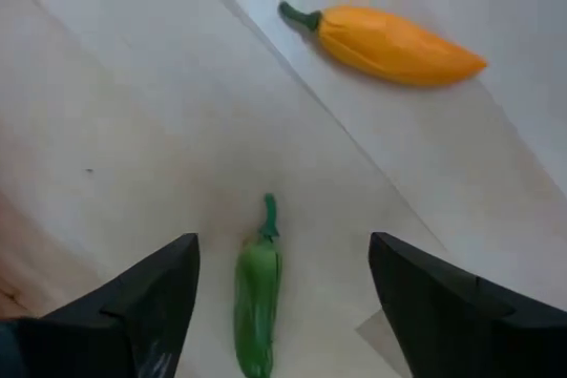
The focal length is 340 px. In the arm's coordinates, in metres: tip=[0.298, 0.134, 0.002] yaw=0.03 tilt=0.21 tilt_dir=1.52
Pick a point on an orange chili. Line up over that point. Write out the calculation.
Orange chili: at (396, 45)
Spot straight below the gripper: (283, 243)
Gap right in the picture ≈ 0.031 m
Gap up in the picture ≈ 0.061 m
Picture right, in the arm's axes = (cos(yaw), sin(yaw)) = (cos(0.03), sin(0.03)) = (1.000, 0.030)
Picture up, in the arm's axes = (-sin(yaw), cos(yaw)) = (-0.030, 1.000)
Move = gap right × picture right + gap up × picture up = 0.031 × (1.000, 0.030) + 0.061 × (-0.030, 1.000) = (0.029, 0.062) m
Goal = tip + move = (0.298, 0.134) + (0.029, 0.062) = (0.327, 0.196) m
Length of the move = √(0.029² + 0.062²) = 0.068 m
Already lined up (within 0.02 m)? 0.068 ≥ 0.02, so no
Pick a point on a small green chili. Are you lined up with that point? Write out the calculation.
Small green chili: at (258, 289)
Spot straight below the gripper: (283, 243)
Gap right in the picture ≈ -0.008 m
Gap up in the picture ≈ -0.014 m
Picture right, in the arm's axes = (cos(yaw), sin(yaw)) = (cos(0.03), sin(0.03)) = (1.000, 0.030)
Picture up, in the arm's axes = (-sin(yaw), cos(yaw)) = (-0.030, 1.000)
Move = gap right × picture right + gap up × picture up = -0.008 × (1.000, 0.030) + (-0.014) × (-0.030, 1.000) = (-0.008, -0.014) m
Goal = tip + move = (0.298, 0.134) + (-0.008, -0.014) = (0.290, 0.120) m
Length of the move = √((-0.008)² + (-0.014)²) = 0.016 m
Lined up (within 0.02 m)? 0.016 < 0.02, so yes
